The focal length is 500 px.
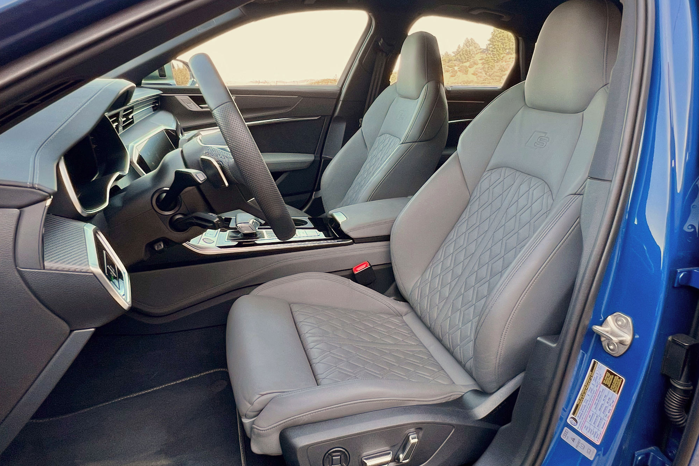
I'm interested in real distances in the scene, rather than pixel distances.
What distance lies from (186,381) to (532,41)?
8.88 ft

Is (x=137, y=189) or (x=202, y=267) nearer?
(x=137, y=189)

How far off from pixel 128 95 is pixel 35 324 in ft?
2.47

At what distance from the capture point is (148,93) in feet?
7.52

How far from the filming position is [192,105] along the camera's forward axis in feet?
8.71

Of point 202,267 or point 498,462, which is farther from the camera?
point 202,267

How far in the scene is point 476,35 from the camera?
293cm

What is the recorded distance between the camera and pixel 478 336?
3.51 ft

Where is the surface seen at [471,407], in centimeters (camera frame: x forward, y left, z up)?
(107, -26, -38)

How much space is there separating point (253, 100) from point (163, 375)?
1708 millimetres

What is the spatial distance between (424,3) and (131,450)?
2393 millimetres

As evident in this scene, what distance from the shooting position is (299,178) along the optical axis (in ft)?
9.50

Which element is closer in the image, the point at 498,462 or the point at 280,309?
the point at 498,462

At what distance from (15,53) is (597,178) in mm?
848

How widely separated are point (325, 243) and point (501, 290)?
0.82 m

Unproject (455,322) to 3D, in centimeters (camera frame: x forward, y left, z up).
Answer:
(131, -28, -24)

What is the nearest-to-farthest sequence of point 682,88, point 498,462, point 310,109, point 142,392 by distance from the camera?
point 682,88
point 498,462
point 142,392
point 310,109

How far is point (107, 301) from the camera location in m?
0.77

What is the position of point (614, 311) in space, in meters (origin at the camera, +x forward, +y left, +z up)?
(0.78, -0.42, -0.12)

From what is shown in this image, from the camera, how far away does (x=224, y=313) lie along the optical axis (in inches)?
67.1

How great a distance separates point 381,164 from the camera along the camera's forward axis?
219cm

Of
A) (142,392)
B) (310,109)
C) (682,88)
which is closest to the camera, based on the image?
(682,88)

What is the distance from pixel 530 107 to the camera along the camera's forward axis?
1.37 meters
